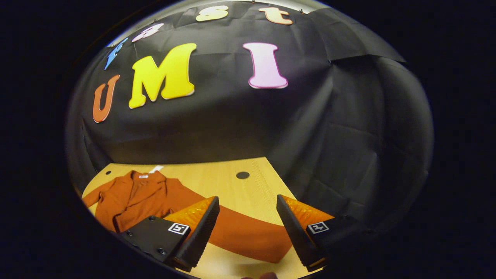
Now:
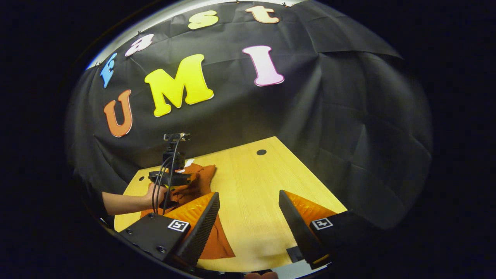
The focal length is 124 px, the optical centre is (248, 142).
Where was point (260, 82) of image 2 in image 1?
[256, 82]
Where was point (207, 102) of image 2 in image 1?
[185, 99]
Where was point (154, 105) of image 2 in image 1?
[131, 94]
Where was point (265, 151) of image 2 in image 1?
[248, 174]
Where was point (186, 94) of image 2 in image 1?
[164, 86]
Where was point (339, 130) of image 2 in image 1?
[345, 157]
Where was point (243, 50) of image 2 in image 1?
[244, 45]
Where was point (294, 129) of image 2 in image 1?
[291, 151]
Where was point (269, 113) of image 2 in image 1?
[260, 125]
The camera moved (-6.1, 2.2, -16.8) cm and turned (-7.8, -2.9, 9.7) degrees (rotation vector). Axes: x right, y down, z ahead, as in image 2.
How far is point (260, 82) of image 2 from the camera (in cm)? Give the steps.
In image 1: (256, 82)
Lens distortion: too large to triangulate
Estimated depth ~ 59.3 cm
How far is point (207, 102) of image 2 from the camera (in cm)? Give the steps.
In image 1: (185, 99)
Lens distortion: too large to triangulate
Estimated depth ~ 58.0 cm
